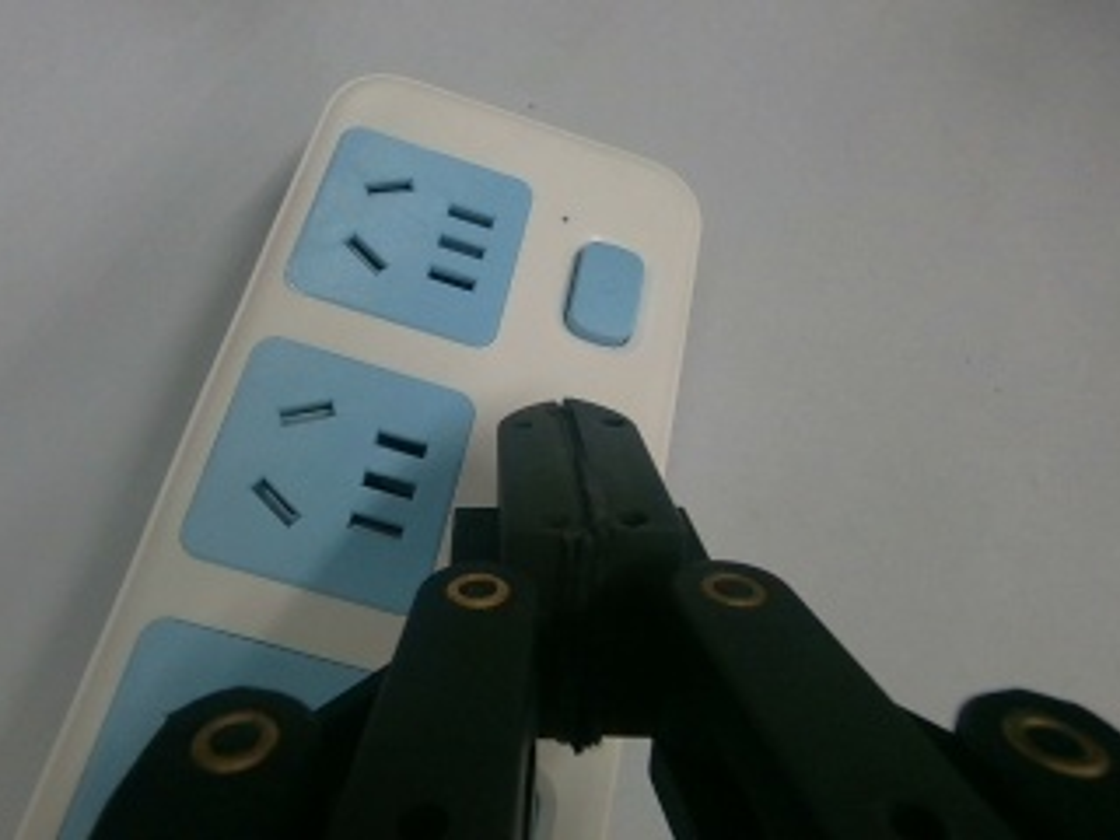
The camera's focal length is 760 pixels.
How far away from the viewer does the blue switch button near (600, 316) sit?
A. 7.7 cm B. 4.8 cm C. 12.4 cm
C. 12.4 cm
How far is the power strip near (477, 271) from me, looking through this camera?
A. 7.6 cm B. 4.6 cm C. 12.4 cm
C. 12.4 cm
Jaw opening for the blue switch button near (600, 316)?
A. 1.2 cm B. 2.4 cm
A. 1.2 cm
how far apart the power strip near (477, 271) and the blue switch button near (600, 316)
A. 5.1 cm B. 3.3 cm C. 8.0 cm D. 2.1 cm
D. 2.1 cm
